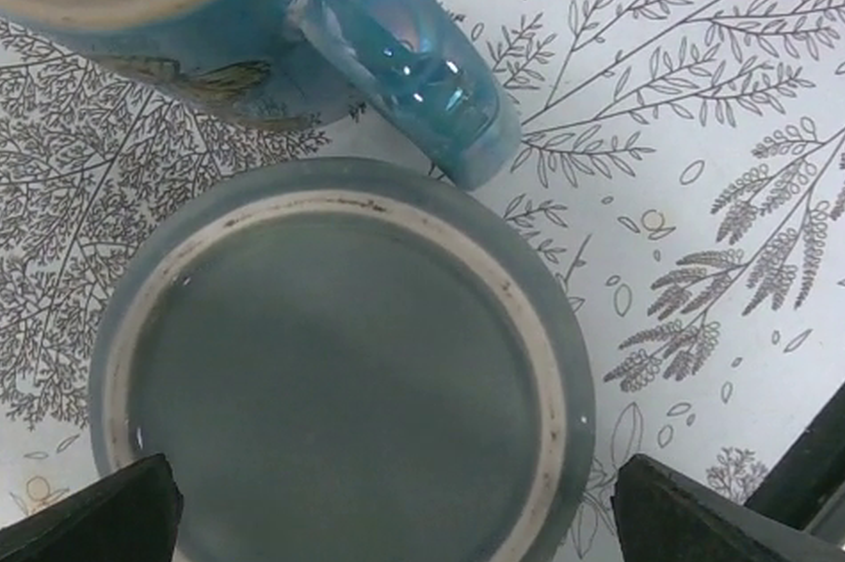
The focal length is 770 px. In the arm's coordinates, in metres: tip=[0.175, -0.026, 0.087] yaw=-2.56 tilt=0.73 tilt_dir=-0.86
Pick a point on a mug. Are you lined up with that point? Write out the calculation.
Mug: pixel (342, 361)
Spot straight below the gripper: (394, 474)
Offset right in the picture ≈ -0.010 m
Offset up in the picture ≈ 0.022 m
Picture right, in the arm's axes = (cos(yaw), sin(yaw)) = (cos(-2.56), sin(-2.56)) = (-0.836, -0.549)
Picture up, in the arm's axes = (-sin(yaw), cos(yaw)) = (0.549, -0.836)
Move = offset right × picture right + offset up × picture up = -0.010 × (-0.836, -0.549) + 0.022 × (0.549, -0.836) = (0.020, -0.013) m
Goal = tip + move = (0.175, -0.026) + (0.020, -0.013) = (0.195, -0.039) m
Distance to move = √(0.020² + (-0.013)²) = 0.024 m
Lined up (within 0.02 m)? 0.024 ≥ 0.02, so no
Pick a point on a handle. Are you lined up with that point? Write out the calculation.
Handle: pixel (372, 20)
Spot straight below the gripper: (394, 474)
Offset right in the picture ≈ -0.002 m
Offset up in the picture ≈ 0.080 m
Picture right, in the arm's axes = (cos(yaw), sin(yaw)) = (cos(-2.56), sin(-2.56)) = (-0.836, -0.549)
Picture up, in the arm's axes = (-sin(yaw), cos(yaw)) = (0.549, -0.836)
Move = offset right × picture right + offset up × picture up = -0.002 × (-0.836, -0.549) + 0.080 × (0.549, -0.836) = (0.046, -0.066) m
Goal = tip + move = (0.175, -0.026) + (0.046, -0.066) = (0.221, -0.092) m
Distance to move = √(0.046² + (-0.066)²) = 0.080 m
Lined up (within 0.02 m)? 0.080 ≥ 0.02, so no
